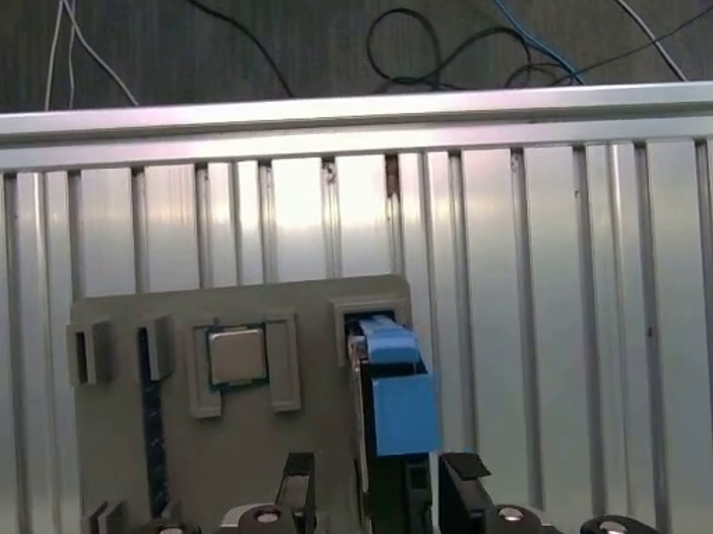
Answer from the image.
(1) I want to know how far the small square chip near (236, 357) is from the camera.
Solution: It's 32 cm away.
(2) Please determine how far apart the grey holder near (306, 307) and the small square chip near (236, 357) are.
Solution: Approximately 5 cm.
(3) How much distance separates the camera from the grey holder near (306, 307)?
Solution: It's about 34 cm away.
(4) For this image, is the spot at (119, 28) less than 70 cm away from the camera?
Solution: nope
